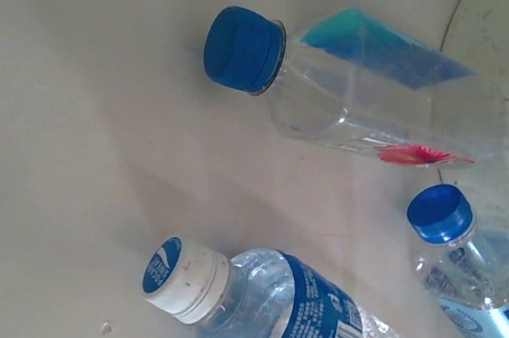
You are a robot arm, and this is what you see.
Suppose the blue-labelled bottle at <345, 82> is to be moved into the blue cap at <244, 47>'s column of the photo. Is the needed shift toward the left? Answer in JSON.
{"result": "yes"}
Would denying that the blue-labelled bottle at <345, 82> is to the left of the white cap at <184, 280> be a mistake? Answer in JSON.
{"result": "no"}
